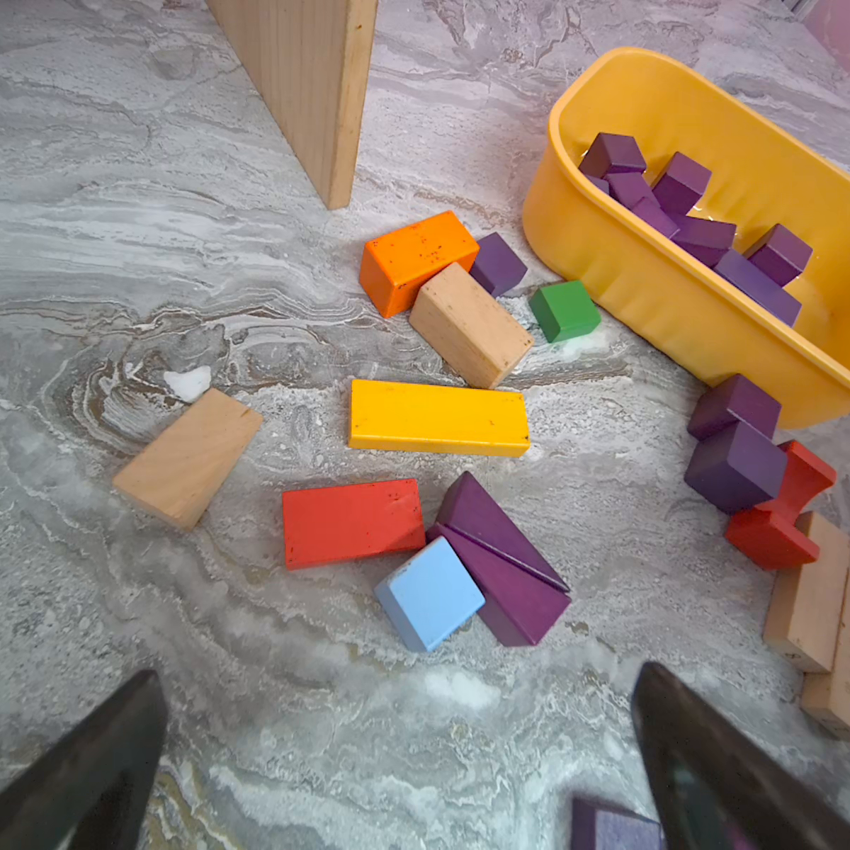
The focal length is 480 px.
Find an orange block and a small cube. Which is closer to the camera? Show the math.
Orange block: at (409, 255), depth ≈ 25.2 cm
Small cube: at (564, 308), depth ≈ 28.0 cm
Compare the depths: 25.2 < 28.0
Answer: orange block
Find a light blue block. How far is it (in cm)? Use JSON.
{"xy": [428, 594], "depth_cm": 18.6}
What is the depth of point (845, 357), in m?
0.311
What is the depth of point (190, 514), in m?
0.192
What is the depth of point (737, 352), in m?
0.262
